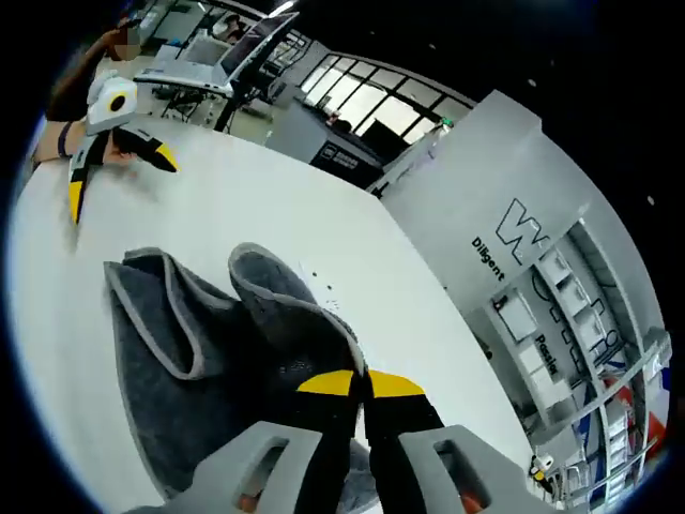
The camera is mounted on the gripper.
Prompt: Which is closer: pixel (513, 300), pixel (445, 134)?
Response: Pixel (513, 300)

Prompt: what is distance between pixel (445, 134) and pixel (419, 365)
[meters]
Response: 2.62 m

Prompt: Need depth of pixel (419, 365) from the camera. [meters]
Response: 0.40 m

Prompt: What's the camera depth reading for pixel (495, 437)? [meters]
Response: 0.39 m

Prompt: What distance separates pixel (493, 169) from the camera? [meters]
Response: 1.96 m

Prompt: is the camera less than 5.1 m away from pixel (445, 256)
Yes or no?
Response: Yes

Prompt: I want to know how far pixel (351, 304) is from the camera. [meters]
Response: 0.39 m

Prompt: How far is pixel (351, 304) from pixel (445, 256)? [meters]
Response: 2.25 m

